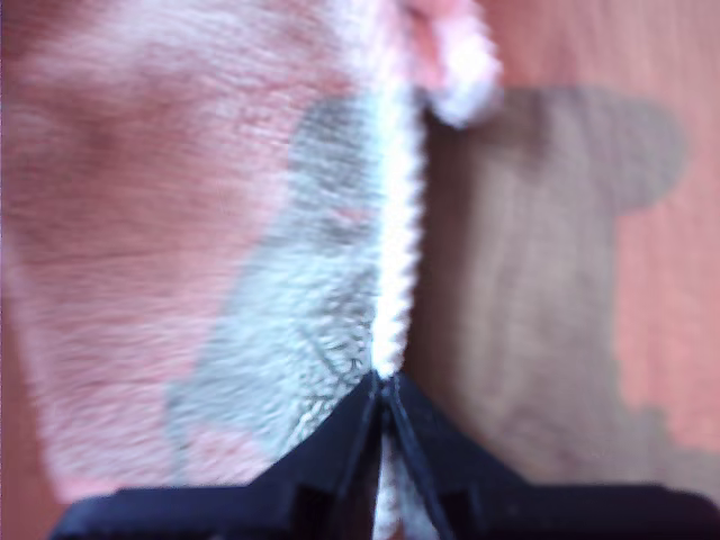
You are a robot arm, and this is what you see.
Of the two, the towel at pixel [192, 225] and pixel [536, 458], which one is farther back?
The towel at pixel [192, 225] is deeper.

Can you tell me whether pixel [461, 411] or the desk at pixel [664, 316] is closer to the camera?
I'd say the desk at pixel [664, 316].

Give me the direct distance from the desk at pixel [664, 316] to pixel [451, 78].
Estimated: 0.073 m.

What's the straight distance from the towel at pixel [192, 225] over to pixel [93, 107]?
Estimated: 0.054 m.

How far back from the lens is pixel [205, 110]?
I'd say 0.155 m.

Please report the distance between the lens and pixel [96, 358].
Around 0.177 m.

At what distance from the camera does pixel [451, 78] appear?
About 0.121 m from the camera.

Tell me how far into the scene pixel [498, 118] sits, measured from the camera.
I'd say 0.126 m.

